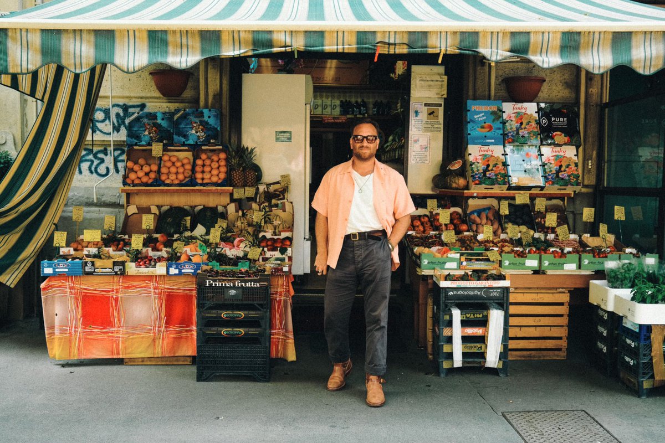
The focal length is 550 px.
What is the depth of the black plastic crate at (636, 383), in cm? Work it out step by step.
Edges: (619, 377), (655, 386)
Real span ≈ 28.1 cm
Span in the image = √((655 − 619)² + (386 − 377)²) = 37 px
Depth = focal length × real span / span in the image = 550 × 28.1 / 37 = 417.7 cm
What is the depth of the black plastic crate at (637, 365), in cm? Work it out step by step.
Edges: (617, 365), (652, 365)
Real span ≈ 25.9 cm
Span in the image = 652 − 617 = 35 px
Depth = focal length × real span / span in the image = 550 × 25.9 / 35 = 407.0 cm
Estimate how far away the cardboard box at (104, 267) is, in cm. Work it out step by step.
Edges: (83, 266), (125, 267)
Real span ≈ 35.8 cm
Span in the image = √((125 − 83)² + (267 − 266)²) = 42 px
Depth = focal length × real span / span in the image = 550 × 35.8 / 42 = 468.8 cm
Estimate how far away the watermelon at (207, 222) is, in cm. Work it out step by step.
Edges: (204, 206), (204, 234)
Real span ≈ 30.1 cm
Span in the image = 234 − 206 = 28 px
Depth = focal length × real span / span in the image = 550 × 30.1 / 28 = 591.2 cm
